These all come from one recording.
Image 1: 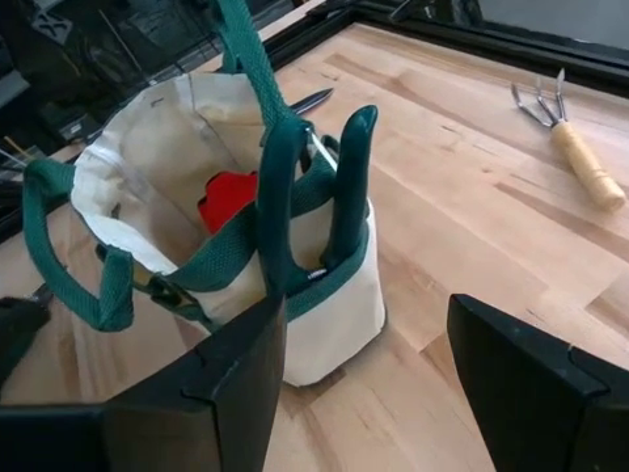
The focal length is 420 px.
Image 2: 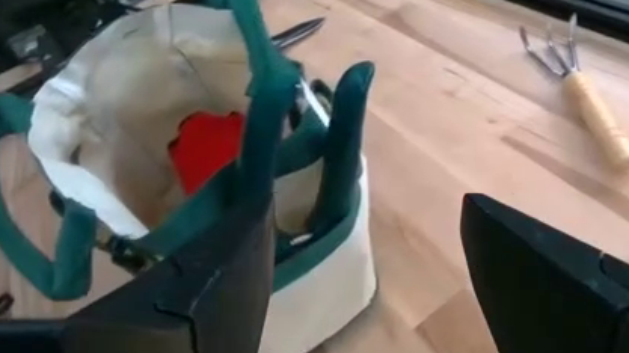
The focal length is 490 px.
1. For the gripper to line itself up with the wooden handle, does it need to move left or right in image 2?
Right
